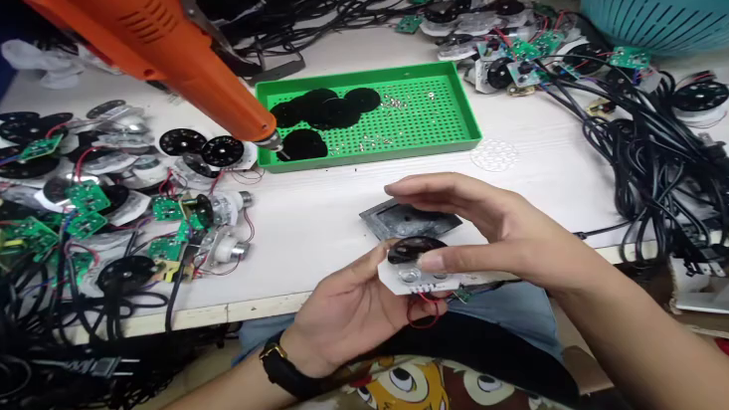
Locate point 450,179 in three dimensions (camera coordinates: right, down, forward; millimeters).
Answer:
(58, -23, 210)

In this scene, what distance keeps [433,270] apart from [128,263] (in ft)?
0.979

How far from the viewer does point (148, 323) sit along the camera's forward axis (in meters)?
0.346

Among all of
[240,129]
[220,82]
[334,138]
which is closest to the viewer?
[220,82]

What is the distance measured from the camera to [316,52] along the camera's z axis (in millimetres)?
427

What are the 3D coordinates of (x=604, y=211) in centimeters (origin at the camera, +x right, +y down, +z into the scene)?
(25.3, 0.9, 32.5)

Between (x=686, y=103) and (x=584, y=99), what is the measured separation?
10.4 centimetres

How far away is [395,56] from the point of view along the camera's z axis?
1.360 feet

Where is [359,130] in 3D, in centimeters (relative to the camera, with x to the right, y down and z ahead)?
(-0.6, -11.8, 37.3)

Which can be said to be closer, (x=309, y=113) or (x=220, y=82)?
(x=220, y=82)

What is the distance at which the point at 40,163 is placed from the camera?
308 millimetres

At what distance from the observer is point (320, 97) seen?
38.3cm

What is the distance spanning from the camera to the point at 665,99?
1.152 ft

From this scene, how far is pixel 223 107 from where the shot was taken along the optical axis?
18.7cm

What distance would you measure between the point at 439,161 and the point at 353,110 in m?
0.132

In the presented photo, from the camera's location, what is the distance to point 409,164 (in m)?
0.365

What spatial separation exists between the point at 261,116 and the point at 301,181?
160 mm

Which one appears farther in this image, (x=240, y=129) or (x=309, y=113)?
(x=309, y=113)

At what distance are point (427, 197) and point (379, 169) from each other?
0.396 feet

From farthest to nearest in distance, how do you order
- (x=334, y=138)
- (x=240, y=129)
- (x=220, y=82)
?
(x=334, y=138) > (x=240, y=129) > (x=220, y=82)

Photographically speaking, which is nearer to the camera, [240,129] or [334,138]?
[240,129]

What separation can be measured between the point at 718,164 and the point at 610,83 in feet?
0.547

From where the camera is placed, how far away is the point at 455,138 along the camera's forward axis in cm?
35.8
